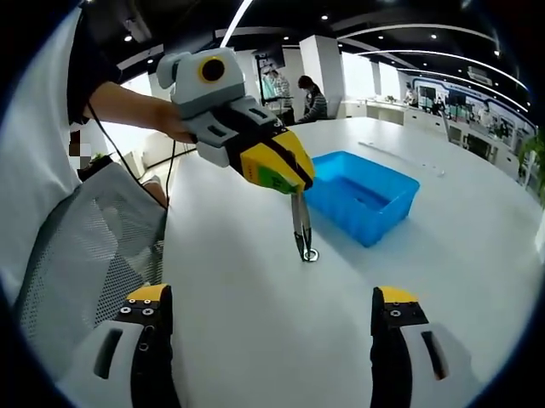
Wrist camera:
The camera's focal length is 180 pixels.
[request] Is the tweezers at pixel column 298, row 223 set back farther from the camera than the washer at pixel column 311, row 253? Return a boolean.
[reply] False
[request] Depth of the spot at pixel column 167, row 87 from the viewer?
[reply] 0.125 m
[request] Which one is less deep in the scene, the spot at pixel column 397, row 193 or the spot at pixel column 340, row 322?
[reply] The spot at pixel column 340, row 322
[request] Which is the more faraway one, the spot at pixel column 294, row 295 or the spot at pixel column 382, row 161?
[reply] The spot at pixel column 382, row 161
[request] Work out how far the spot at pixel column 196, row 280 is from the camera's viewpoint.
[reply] 0.181 m
